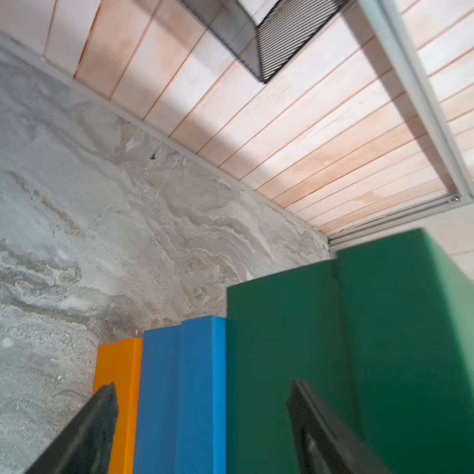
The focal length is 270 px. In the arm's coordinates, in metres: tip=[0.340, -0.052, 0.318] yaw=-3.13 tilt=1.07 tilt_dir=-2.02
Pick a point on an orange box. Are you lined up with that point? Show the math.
Orange box: pixel (120, 358)
Going straight down, the gripper lands at: (42, 379)
Error right in the image ≈ 0.056 m
Error up in the image ≈ 0.019 m
Image right, in the arm's axes = (cos(yaw), sin(yaw)) = (cos(-3.13), sin(-3.13)) = (-1.000, -0.012)
Image up, in the arm's axes = (-sin(yaw), cos(yaw)) = (0.012, -1.000)
Move = error right × image right + error up × image up = 0.056 × (-1.000, -0.012) + 0.019 × (0.012, -1.000) = (-0.056, -0.020) m
New position = tip + move = (0.340, -0.052) + (-0.056, -0.020) = (0.284, -0.072) m
Distance to move = √((-0.056)² + (-0.020)²) = 0.059 m
Lined up (within 0.02 m)? 0.059 ≥ 0.02, so no
